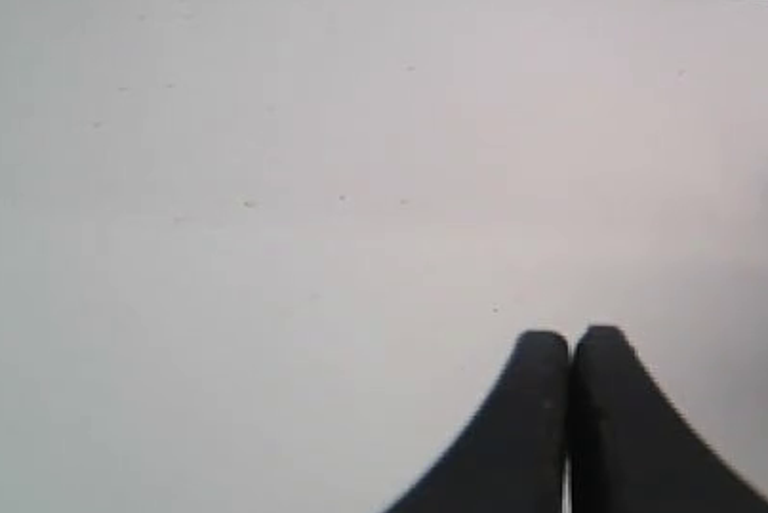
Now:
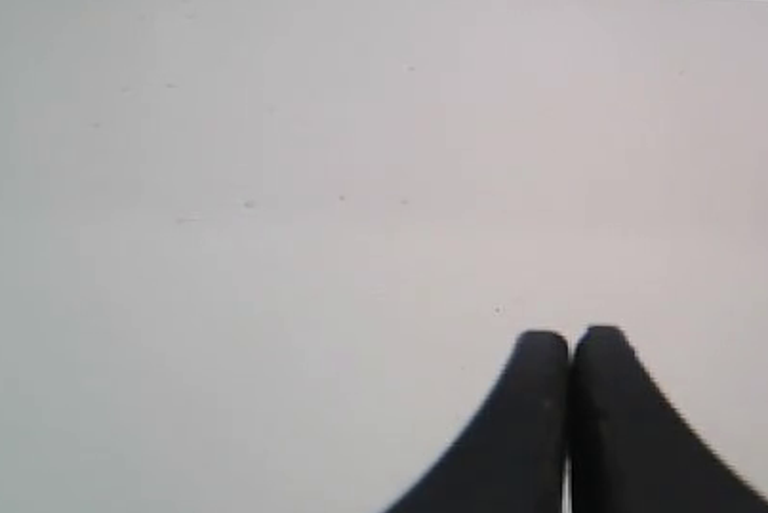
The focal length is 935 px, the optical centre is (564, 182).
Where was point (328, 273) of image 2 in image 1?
[325, 277]
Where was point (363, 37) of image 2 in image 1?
[361, 38]
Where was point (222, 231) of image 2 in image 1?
[218, 234]
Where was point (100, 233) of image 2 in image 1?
[97, 236]
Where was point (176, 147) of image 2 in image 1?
[173, 149]
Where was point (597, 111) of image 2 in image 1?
[594, 113]
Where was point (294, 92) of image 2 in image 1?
[292, 94]
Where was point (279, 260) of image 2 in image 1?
[275, 263]
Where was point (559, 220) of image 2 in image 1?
[555, 223]
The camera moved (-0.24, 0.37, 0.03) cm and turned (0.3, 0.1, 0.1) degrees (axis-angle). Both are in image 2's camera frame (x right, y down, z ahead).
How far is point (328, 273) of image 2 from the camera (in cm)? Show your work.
Same point in image 1: (325, 277)
Lens distortion: small
Without the rotation = (325, 277) rotated by (-0.3, -0.1, -0.1) degrees = (323, 282)
Parallax in y = 282 − 273 = 9 px, too small to triangulate
Depth ≈ 40.5 cm
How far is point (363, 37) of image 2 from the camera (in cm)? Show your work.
Same point in image 1: (361, 38)
Lens distortion: small
Without the rotation = (361, 38) rotated by (-0.3, -0.1, -0.1) degrees = (359, 43)
Parallax in y = 43 − 37 = 6 px, too small to triangulate
Depth ≈ 59.7 cm
